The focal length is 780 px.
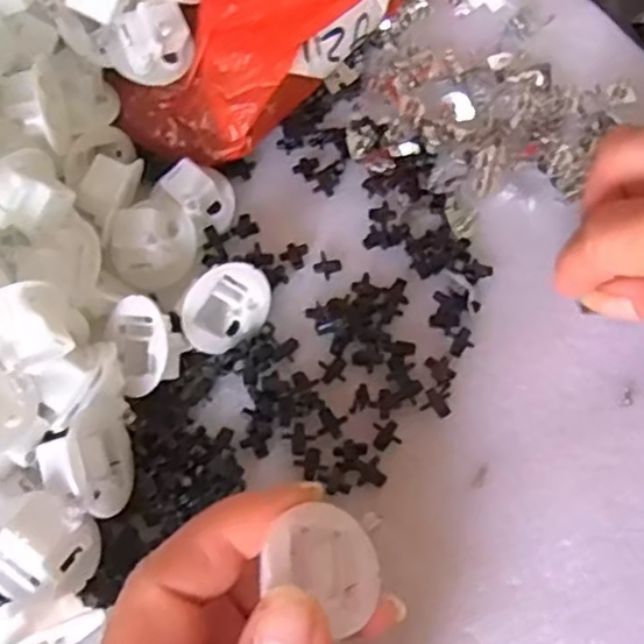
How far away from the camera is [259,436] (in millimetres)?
260

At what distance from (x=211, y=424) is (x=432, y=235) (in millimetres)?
107

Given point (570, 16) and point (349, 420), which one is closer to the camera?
point (349, 420)

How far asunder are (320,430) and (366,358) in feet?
0.100

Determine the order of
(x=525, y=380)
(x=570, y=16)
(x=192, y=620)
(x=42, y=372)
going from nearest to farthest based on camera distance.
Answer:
(x=192, y=620) → (x=42, y=372) → (x=525, y=380) → (x=570, y=16)

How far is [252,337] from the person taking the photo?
0.902 ft

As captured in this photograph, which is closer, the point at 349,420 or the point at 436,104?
the point at 349,420

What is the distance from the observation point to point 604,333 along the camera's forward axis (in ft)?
0.891

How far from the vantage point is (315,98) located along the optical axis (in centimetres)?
32.4

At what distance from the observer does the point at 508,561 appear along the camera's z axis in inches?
9.38

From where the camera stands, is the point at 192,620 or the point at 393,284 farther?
the point at 393,284

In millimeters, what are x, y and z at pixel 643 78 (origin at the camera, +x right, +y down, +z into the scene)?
(135, -102, 324)

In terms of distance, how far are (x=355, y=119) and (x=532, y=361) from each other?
11.8 centimetres

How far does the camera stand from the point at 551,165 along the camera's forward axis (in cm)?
30.2

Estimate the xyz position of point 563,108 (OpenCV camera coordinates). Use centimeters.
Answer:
(9.9, -8.7, 31.6)

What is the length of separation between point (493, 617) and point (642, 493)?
6.2cm

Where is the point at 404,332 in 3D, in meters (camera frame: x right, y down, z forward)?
(0.029, 0.004, 0.274)

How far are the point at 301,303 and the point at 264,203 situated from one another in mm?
46

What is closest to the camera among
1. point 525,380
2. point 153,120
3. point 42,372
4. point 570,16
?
point 42,372

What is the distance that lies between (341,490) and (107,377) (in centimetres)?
8.2

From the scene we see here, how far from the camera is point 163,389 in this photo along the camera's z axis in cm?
26.5

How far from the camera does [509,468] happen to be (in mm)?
251

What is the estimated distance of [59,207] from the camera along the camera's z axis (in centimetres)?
25.8
